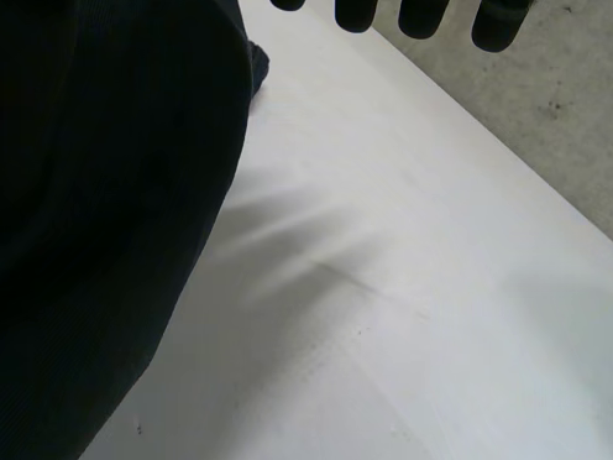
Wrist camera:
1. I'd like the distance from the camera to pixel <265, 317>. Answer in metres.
0.212 metres
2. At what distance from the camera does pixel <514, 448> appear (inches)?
9.8 inches
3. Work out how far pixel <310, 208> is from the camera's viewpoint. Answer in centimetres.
28.9 centimetres
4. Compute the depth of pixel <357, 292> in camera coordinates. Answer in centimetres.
26.0 centimetres
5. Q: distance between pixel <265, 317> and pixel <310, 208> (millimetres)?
94 millimetres
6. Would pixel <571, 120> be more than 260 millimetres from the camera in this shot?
yes
